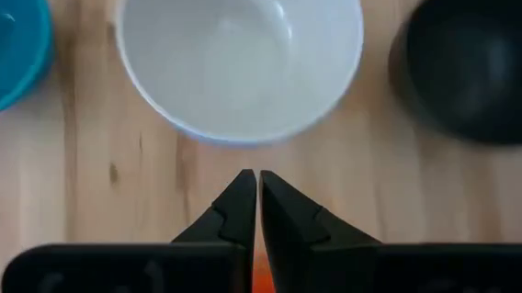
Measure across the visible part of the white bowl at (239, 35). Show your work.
Actual size ≈ 14.5 cm
Opposite edges: (120, 53), (360, 53)
Apparent size = 360 - 120 = 240 px
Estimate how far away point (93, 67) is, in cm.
30.1
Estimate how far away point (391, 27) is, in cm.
31.5
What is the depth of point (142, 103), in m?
0.299
